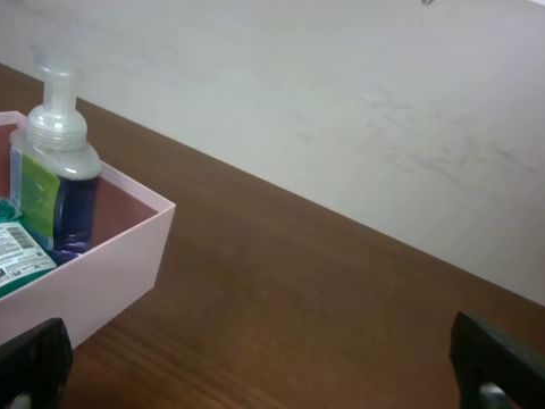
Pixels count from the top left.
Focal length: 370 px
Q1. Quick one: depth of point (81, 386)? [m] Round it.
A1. About 0.24m.

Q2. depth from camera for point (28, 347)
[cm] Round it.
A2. About 7cm.

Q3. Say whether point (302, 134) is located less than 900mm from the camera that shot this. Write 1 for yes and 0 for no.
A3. 1

